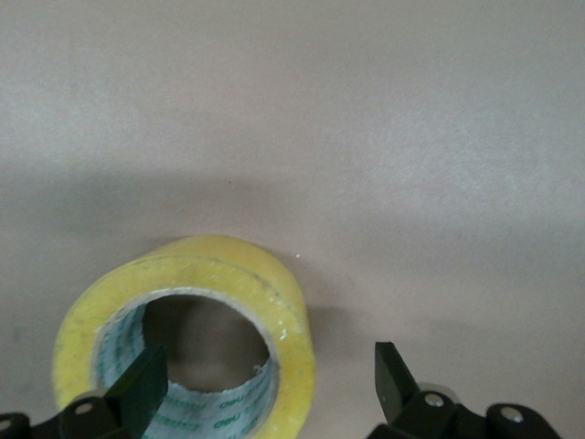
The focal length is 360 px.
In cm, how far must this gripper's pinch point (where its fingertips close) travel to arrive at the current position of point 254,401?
3.3

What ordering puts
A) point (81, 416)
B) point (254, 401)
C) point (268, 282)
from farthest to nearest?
point (254, 401), point (268, 282), point (81, 416)

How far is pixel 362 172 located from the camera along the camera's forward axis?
0.610 feet

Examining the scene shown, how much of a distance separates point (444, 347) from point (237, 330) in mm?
116

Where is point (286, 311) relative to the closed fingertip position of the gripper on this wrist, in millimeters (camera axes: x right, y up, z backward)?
(7, 22, 17)

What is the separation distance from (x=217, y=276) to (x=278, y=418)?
0.224ft

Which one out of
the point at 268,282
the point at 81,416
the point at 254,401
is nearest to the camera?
the point at 81,416

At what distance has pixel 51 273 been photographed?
189mm

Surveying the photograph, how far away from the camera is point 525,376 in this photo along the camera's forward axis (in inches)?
7.86

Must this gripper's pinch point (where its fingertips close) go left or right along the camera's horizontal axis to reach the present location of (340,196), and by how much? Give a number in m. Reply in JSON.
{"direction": "right", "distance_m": 0.035}

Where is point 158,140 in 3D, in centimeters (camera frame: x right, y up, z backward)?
(-7.0, 4.2, -18.3)

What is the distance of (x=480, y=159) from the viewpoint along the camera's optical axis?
0.186 m

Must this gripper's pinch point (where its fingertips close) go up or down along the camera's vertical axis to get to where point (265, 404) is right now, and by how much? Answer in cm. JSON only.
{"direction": "down", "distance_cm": 2.2}

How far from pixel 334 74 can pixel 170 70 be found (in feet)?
0.273

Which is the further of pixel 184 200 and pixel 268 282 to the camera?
pixel 184 200

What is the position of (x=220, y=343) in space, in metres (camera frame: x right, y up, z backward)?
(-0.041, -0.068, -0.196)

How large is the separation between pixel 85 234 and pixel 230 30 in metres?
0.130

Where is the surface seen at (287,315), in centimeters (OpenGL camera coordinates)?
(-0.3, -3.9, -14.6)

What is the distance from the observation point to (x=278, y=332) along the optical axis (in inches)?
5.78

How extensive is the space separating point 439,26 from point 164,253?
0.569 ft

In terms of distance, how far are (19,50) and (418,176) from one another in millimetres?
213

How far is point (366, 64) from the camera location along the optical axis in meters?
0.180

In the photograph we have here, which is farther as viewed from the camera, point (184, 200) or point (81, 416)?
point (184, 200)

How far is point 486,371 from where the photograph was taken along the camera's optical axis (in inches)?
7.83

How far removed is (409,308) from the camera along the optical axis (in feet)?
0.638

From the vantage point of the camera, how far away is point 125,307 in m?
0.145
